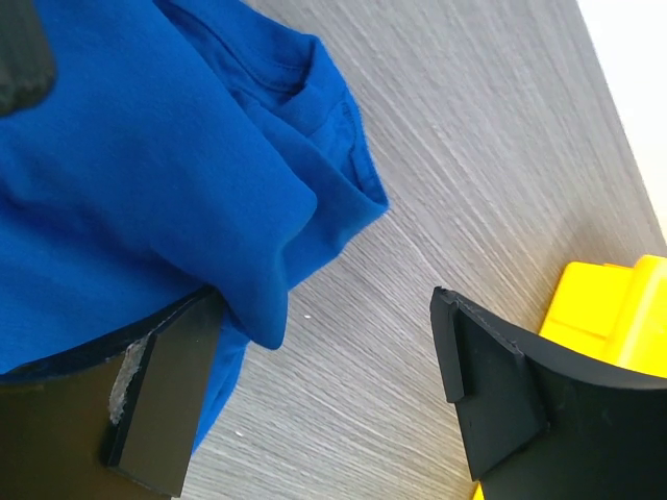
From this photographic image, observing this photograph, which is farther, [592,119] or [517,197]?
[592,119]

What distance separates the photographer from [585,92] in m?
0.286

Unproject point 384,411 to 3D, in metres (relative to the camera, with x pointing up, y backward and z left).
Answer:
(-0.096, -0.241, -0.029)

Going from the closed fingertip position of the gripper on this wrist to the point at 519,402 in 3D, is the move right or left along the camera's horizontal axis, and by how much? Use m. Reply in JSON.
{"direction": "right", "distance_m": 0.042}

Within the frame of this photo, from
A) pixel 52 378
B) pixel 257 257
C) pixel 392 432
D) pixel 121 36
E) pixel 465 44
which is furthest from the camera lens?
pixel 392 432

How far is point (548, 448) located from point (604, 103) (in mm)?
314

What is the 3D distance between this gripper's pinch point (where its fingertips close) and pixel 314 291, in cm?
5.2

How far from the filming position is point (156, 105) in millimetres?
109

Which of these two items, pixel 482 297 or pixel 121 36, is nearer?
pixel 121 36

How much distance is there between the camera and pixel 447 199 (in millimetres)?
236

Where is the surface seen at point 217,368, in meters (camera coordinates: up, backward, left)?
(-0.045, -0.154, 0.045)

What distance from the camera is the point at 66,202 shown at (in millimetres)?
114

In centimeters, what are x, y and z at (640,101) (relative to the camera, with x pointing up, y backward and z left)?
(10.9, -29.6, -22.4)

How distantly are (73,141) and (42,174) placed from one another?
13 millimetres

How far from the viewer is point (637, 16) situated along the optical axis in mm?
252

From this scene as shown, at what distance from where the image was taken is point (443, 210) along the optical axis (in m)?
0.236

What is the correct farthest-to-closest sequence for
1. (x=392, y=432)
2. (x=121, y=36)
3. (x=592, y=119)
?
(x=592, y=119) → (x=392, y=432) → (x=121, y=36)

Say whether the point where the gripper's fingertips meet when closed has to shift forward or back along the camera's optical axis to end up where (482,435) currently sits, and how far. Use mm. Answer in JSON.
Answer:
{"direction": "back", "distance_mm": 42}

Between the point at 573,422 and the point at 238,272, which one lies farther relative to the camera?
the point at 238,272

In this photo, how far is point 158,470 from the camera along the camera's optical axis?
98 millimetres

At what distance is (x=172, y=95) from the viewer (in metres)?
0.110

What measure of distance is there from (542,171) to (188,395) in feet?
0.858

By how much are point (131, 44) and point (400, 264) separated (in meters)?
0.164

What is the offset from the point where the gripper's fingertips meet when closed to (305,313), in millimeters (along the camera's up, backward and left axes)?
(-13, -51, 12)

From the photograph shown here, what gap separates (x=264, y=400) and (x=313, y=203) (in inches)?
4.28

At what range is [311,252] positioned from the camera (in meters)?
0.165

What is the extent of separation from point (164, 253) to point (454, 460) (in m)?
0.258
